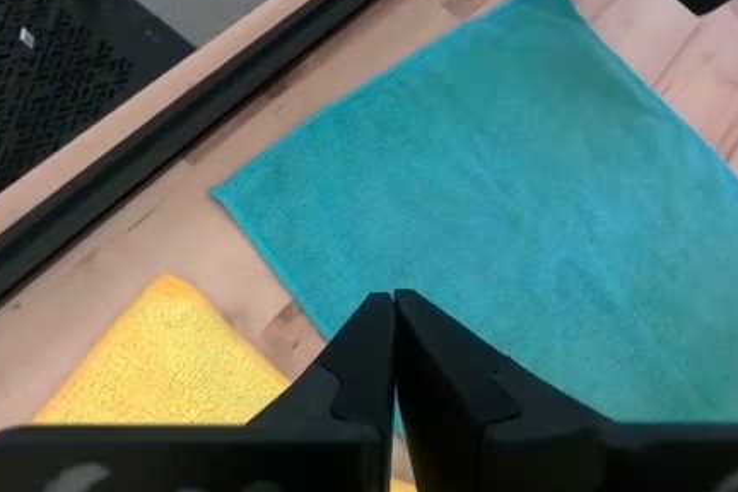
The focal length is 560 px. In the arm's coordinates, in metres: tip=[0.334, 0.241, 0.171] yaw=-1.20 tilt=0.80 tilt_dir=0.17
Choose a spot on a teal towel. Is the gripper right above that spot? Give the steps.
Teal towel: at (537, 199)
Going straight down, the gripper lands at: (289, 408)
Gap right in the picture ≈ 0.144 m
Gap up in the picture ≈ 0.121 m
Picture right, in the arm's axes = (cos(yaw), sin(yaw)) = (cos(-1.20), sin(-1.20)) = (0.362, -0.932)
Picture up, in the arm's axes = (-sin(yaw), cos(yaw)) = (0.932, 0.362)
Move = gap right × picture right + gap up × picture up = 0.144 × (0.362, -0.932) + 0.121 × (0.932, 0.362) = (0.165, -0.090) m
Target = tip + move = (0.334, 0.241) + (0.165, -0.090) = (0.499, 0.151) m
Distance to move = √(0.165² + (-0.090)²) = 0.188 m
Lined up (within 0.02 m)? 0.188 ≥ 0.02, so no
